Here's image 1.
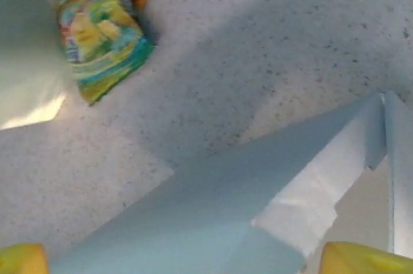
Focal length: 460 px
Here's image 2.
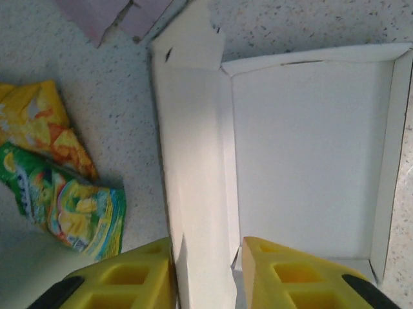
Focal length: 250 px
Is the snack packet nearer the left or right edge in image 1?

Left.

